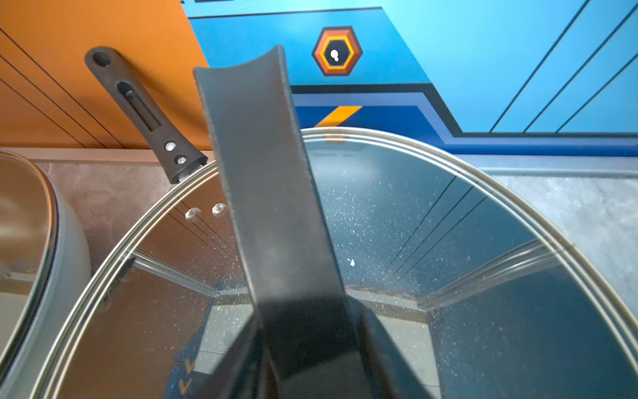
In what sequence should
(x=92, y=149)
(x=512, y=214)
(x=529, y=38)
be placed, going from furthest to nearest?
(x=92, y=149) > (x=529, y=38) > (x=512, y=214)

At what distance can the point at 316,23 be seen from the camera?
0.197 meters

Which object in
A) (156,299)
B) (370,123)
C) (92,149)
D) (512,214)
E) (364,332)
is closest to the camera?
(364,332)

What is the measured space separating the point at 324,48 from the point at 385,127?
11.6 centimetres

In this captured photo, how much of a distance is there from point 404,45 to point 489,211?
0.152 metres

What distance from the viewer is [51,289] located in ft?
0.485

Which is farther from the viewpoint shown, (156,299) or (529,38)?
(529,38)

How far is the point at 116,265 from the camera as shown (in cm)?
15.0

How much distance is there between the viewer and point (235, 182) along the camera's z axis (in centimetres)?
8.4

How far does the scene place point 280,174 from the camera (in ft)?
0.280

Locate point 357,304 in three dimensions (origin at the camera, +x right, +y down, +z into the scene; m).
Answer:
(0.018, 0.040, 0.088)

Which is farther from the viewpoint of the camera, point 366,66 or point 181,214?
point 366,66

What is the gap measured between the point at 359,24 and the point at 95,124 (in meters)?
0.379

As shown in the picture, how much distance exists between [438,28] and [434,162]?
117 mm

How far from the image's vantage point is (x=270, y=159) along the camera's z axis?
0.283 ft

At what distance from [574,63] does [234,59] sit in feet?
1.057

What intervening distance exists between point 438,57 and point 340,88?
0.314ft

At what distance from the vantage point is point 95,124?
32.2 cm

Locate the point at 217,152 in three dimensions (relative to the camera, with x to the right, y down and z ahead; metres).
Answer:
(-0.036, -0.015, 0.086)

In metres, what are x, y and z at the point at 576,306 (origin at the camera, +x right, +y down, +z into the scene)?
(0.146, 0.057, 0.123)

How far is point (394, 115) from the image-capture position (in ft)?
0.875

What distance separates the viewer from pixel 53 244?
0.519 feet

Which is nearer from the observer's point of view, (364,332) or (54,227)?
(364,332)
